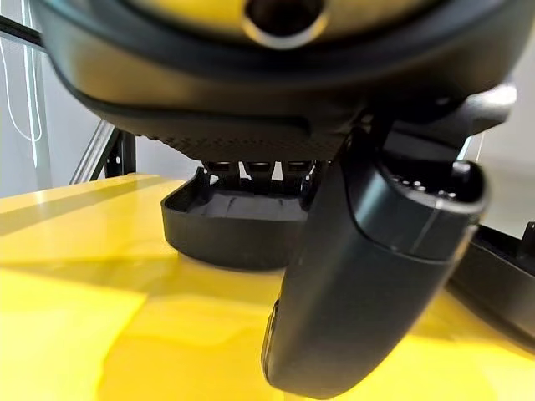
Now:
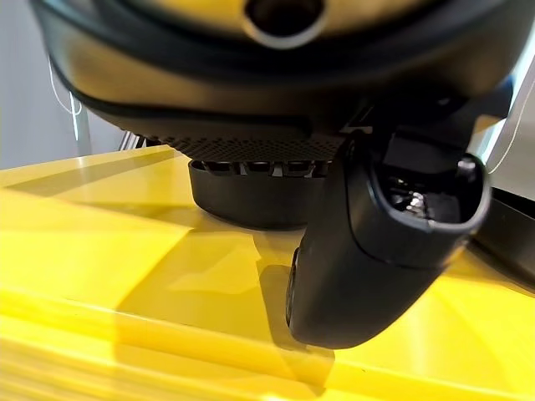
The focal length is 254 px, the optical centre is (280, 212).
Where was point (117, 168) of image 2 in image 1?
[55, 212]
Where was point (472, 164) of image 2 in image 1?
on the gripper
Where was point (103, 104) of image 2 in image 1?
on the gripper
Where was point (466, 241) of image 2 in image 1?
on the gripper
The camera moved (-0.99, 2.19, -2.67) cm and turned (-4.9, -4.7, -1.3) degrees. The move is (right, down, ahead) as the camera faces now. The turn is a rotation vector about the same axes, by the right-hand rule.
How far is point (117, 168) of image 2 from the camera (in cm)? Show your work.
In image 1: (55, 212)
Lens distortion: small
With the camera's turn undone = (55, 212) rotated by (4.9, 4.7, 1.3) degrees = (89, 186)
Parallax in x = 89 - 117 = -28 px
Pixels from centre = 89 - 280 = -191 px
Depth = (focal length * move right - pixels from centre * move ahead) / parallax = (254 * (-0.99) - (-191) * (-2.67)) / (-28) = (-251.46 - 509.97) / (-28) = -761.43 / (-28) = 27.2 cm
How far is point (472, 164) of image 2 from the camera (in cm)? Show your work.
In image 1: it moves with the camera, so can't triangulate
Depth ≈ 5.3 cm
